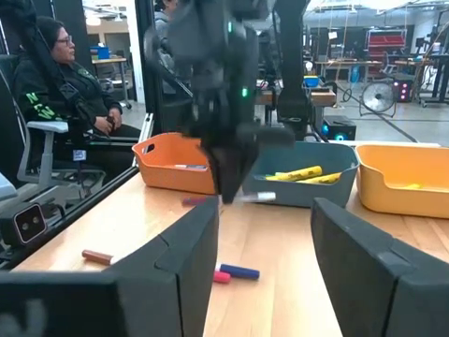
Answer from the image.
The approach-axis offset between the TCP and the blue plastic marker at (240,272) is 20.3 cm.
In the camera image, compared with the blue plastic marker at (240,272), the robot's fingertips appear higher.
